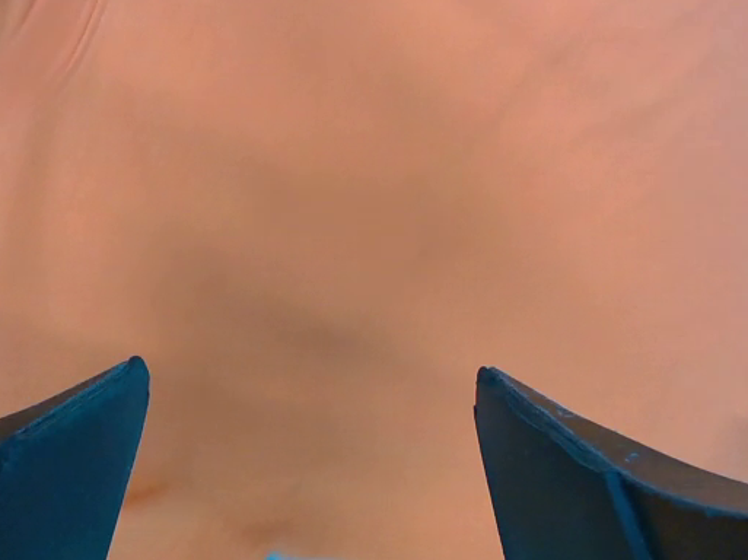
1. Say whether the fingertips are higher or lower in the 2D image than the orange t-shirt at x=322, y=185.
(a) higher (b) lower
b
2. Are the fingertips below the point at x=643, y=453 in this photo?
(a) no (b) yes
a
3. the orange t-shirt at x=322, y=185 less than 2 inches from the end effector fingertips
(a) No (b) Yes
a
